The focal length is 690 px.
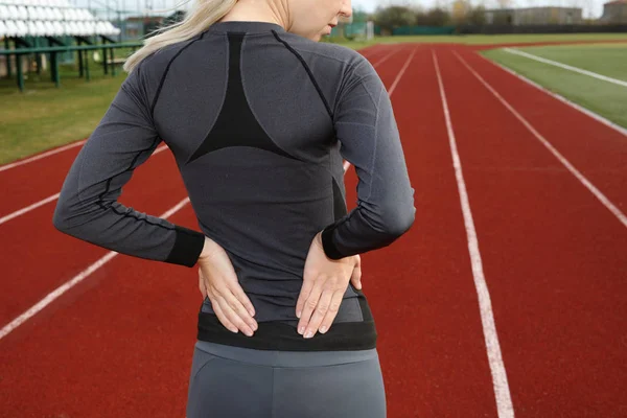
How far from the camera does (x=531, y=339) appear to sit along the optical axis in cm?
449

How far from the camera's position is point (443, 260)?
588cm

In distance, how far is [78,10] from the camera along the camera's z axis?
24016 millimetres

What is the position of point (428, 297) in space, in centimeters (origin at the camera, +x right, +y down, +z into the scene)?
(87, 66, 516)

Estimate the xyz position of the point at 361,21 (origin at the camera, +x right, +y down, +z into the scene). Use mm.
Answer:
(4752, -18745, 68875)

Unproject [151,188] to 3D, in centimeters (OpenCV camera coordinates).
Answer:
(-193, -24, 819)

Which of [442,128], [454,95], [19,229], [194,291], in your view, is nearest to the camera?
[194,291]

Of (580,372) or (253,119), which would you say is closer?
(253,119)

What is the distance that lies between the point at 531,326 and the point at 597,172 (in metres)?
4.93

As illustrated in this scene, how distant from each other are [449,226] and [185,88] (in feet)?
19.1

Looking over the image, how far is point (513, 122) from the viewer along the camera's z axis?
13.1 meters

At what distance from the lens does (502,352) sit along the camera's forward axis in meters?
4.32

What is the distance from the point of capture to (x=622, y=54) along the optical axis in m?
32.0

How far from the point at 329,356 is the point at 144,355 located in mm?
3252

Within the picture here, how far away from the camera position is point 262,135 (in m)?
1.20

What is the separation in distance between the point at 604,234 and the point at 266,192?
6023 millimetres

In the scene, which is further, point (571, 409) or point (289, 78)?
point (571, 409)

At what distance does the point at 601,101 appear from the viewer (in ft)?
51.4

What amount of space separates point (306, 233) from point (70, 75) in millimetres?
23644

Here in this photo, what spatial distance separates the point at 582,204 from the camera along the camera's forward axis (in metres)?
7.56

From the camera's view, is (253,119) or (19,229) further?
(19,229)

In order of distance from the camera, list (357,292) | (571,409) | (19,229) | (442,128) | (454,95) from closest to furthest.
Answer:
1. (357,292)
2. (571,409)
3. (19,229)
4. (442,128)
5. (454,95)

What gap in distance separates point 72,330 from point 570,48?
130 ft
